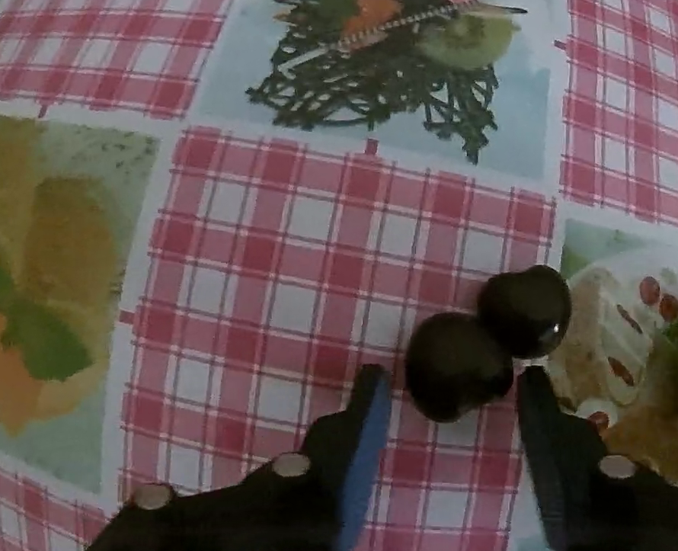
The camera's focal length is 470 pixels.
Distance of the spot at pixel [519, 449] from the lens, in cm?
12.8 cm

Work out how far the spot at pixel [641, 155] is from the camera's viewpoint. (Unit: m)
0.139 m

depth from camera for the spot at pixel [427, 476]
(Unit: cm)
12.7 cm

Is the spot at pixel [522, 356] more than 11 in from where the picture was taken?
no

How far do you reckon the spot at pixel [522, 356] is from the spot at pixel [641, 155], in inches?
3.5 in

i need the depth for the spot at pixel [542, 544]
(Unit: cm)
12.3 cm

